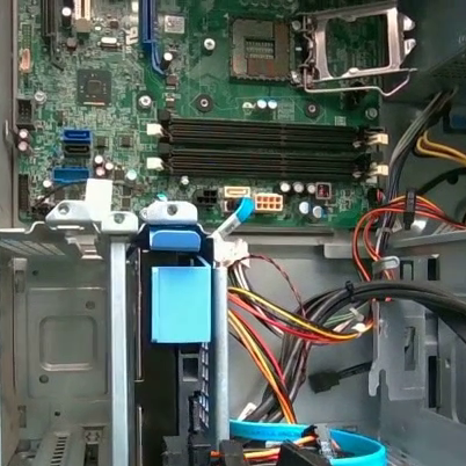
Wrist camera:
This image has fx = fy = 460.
Turned upside down by a half turn, would the image show the blue connector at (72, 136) in its left half? Answer: no
If you were aiming the camera, would you swing it right or left to put the blue connector dead centre? Answer: left
